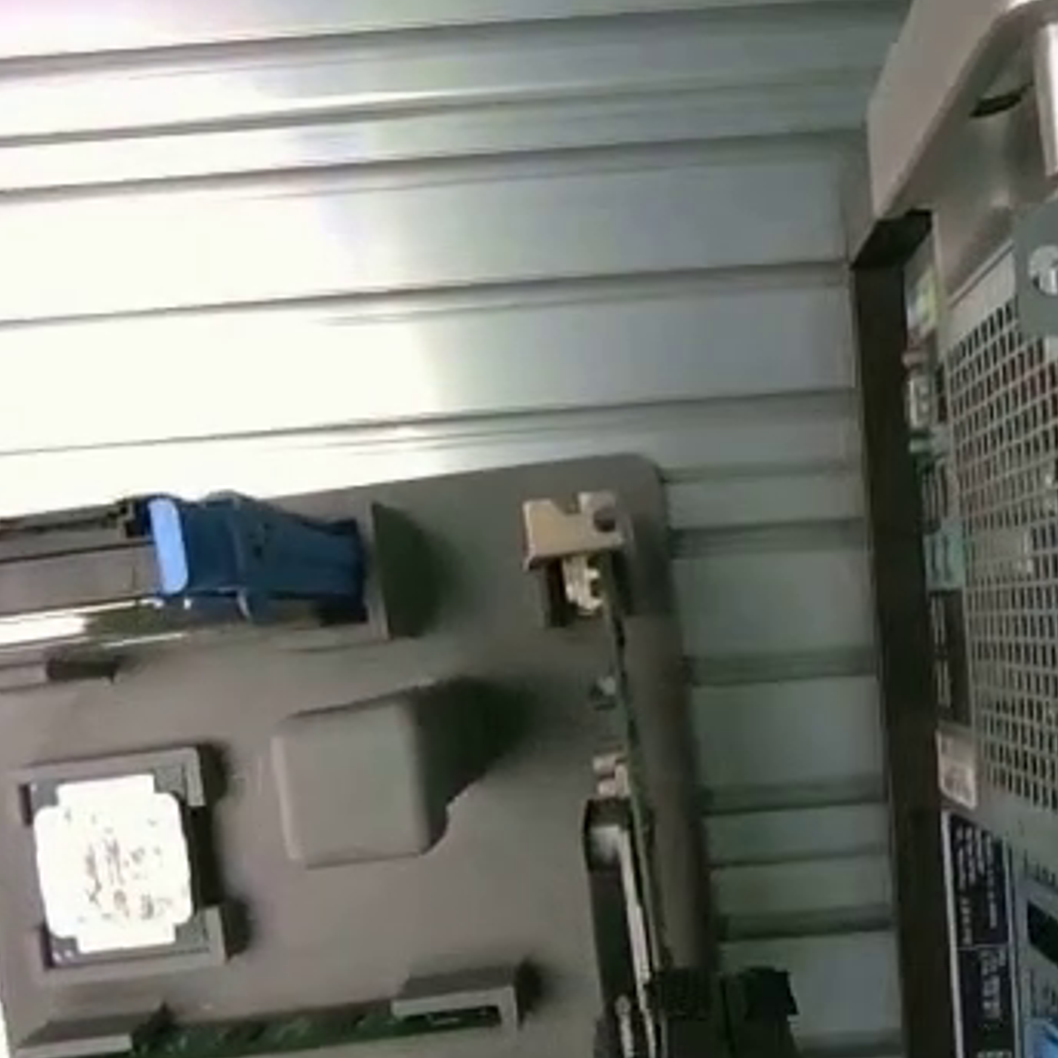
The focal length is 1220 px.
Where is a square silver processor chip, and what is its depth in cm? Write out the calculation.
Pixel: (115, 859)
Edge pixels: (104, 778), (125, 952)
Size in the image = √((125 − 104)² + (952 − 778)²) = 175 px
Real size ≈ 5.1 cm
Distance = focal length × real size / size in the image = 1220 × 5.1 / 175 = 35.6 cm
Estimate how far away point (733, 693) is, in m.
0.37
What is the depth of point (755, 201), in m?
0.37
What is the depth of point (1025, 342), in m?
0.25
